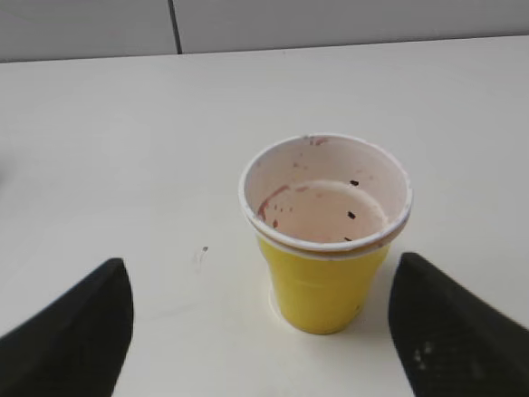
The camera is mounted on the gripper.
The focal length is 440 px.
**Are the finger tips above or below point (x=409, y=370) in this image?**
above

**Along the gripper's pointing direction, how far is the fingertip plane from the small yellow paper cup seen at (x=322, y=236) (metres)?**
0.113 metres

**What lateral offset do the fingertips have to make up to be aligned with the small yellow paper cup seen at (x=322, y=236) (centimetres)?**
3.4 centimetres right

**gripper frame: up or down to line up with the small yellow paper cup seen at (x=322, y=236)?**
down

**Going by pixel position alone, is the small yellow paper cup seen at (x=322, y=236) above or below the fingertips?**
above

